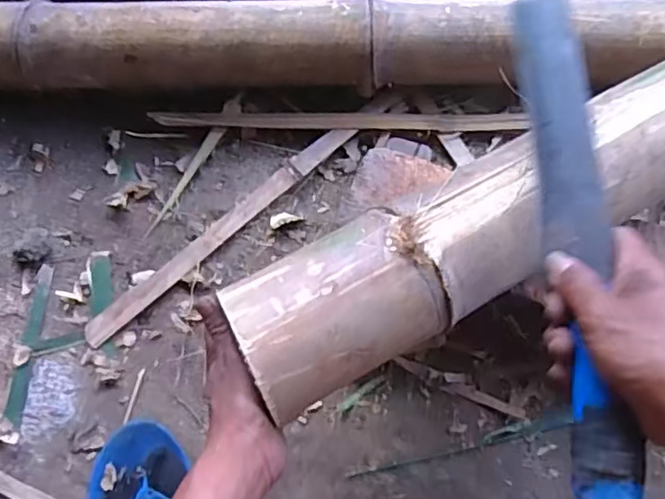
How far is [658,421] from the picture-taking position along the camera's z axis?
13.19 inches

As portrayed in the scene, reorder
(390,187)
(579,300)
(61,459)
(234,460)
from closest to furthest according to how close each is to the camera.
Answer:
(579,300), (234,460), (390,187), (61,459)

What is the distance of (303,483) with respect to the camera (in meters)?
0.640

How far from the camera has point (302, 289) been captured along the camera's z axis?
1.439 ft

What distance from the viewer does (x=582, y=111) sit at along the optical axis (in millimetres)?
444

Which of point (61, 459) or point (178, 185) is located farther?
point (178, 185)

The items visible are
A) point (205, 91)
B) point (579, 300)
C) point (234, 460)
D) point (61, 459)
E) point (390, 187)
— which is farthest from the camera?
point (205, 91)

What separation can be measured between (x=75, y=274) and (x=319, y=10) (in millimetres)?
412

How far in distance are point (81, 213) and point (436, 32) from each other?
46.4cm

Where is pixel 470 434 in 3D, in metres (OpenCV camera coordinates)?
(0.133, 0.176, 0.627)

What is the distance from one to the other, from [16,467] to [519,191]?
0.558m

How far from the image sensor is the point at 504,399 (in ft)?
2.076

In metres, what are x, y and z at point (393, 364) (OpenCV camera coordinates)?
(0.062, 0.117, 0.664)

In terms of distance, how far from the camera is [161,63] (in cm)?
69.4

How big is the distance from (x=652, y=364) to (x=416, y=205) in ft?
0.632

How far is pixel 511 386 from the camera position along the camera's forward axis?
2.082ft

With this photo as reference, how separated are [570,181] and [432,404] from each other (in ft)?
0.972

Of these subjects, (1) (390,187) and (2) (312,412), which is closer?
(1) (390,187)

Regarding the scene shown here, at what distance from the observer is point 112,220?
0.727 metres

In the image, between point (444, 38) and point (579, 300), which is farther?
point (444, 38)

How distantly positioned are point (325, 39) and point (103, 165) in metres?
0.314

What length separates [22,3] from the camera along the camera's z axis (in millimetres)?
689

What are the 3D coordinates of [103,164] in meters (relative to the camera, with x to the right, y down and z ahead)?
(-0.285, -0.107, 0.752)
